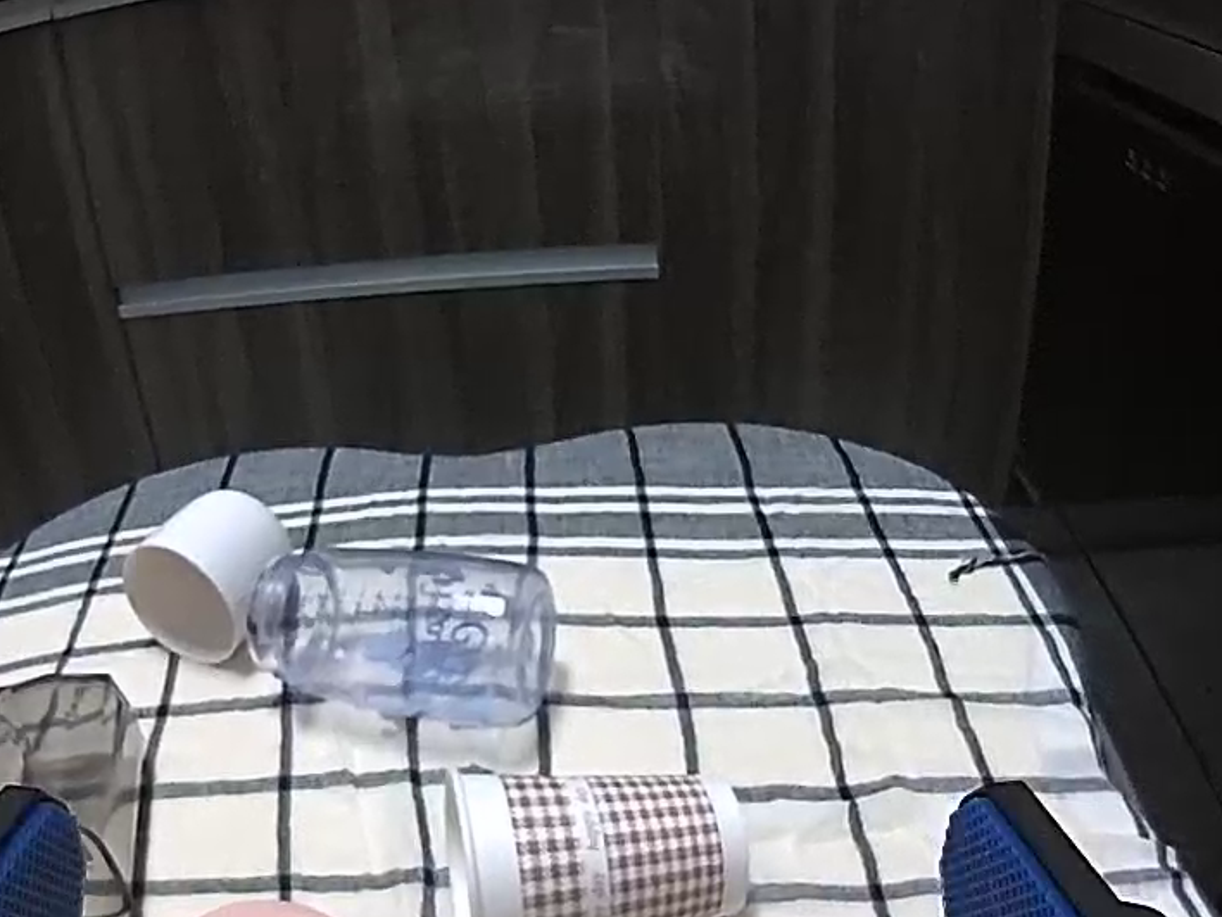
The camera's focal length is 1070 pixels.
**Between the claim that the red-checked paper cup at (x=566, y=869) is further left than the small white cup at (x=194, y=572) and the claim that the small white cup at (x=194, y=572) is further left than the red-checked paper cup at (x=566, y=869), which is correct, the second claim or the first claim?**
The second claim

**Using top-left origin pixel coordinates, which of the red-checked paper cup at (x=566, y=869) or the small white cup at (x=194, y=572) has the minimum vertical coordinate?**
The small white cup

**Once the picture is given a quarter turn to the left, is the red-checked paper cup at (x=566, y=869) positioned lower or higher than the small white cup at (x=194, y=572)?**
Higher

